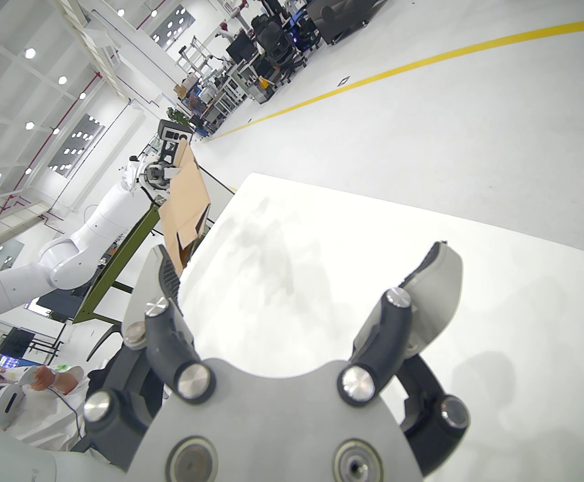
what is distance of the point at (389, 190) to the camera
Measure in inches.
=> 45.6 inches
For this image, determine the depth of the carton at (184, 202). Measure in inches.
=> 14.5 inches
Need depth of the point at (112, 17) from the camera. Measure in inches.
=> 131.6 inches
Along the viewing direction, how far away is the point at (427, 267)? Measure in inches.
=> 3.3 inches
